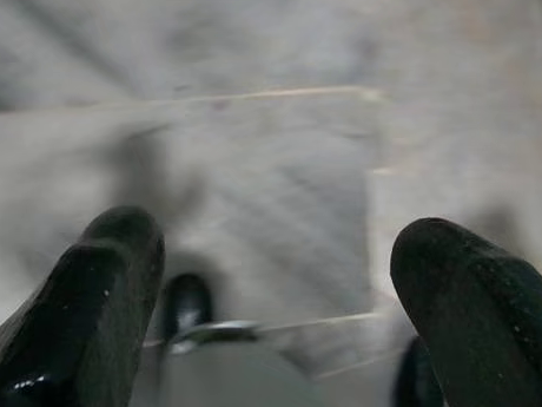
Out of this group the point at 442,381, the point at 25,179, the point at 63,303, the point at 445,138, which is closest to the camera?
the point at 63,303

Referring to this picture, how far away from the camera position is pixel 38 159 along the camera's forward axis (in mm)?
614

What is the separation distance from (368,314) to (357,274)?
0.185 ft

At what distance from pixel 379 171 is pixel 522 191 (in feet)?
0.769

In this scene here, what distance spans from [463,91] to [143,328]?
767mm

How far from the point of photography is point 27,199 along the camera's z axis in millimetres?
605

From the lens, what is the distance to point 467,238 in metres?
0.085

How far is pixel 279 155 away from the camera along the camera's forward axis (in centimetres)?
66.9

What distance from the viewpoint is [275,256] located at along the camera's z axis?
0.654 metres

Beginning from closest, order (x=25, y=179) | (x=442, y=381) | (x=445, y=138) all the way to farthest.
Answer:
(x=442, y=381), (x=25, y=179), (x=445, y=138)

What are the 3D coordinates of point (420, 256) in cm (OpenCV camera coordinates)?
(2.8, 1.0, 9.3)

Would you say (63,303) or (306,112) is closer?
(63,303)

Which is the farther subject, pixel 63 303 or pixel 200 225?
pixel 200 225

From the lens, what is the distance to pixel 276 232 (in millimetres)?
657

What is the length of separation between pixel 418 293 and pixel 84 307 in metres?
0.062

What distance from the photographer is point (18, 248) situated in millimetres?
596

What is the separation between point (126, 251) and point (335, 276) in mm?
607

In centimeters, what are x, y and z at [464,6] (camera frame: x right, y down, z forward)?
(31.1, -31.6, 77.3)

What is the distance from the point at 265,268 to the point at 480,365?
581 mm

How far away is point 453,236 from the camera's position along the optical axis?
0.287 ft

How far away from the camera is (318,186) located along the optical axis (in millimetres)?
674

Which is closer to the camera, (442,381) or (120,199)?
(442,381)

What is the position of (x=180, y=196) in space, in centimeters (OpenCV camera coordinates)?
(-12.2, -1.0, 63.9)
